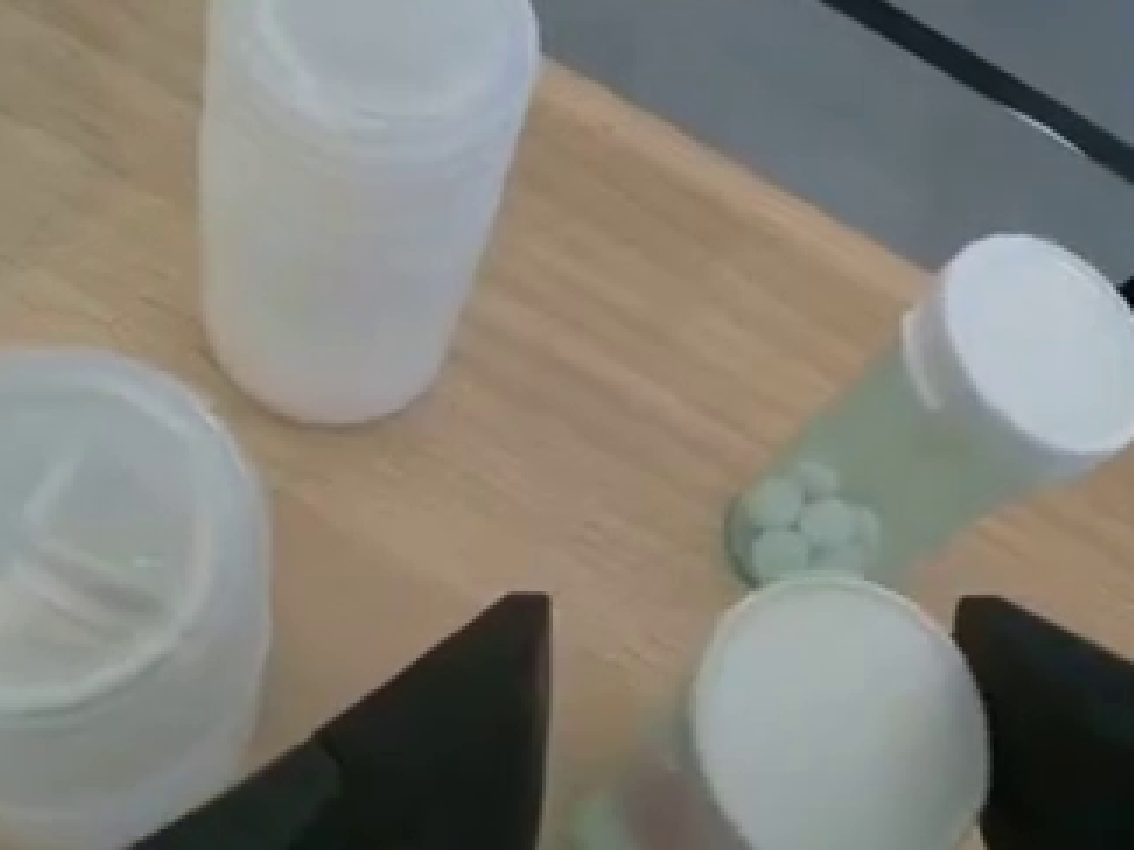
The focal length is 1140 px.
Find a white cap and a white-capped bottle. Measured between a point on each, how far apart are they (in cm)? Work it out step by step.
White cap: pixel (1027, 341), depth: about 11.6 cm
White-capped bottle: pixel (372, 29), depth: about 10.6 cm
Gap in the image plane: about 7.0 cm
Depth gap = 11.6 - 10.6 = 1.0 cm
Total distance = sqrt(gap in the image plane^2 + depth gap^2) = sqrt(7.0^2 + 1.0^2) = 7.1 cm
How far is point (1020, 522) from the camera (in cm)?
18.3
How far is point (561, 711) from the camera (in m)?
0.146
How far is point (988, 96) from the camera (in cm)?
164.8
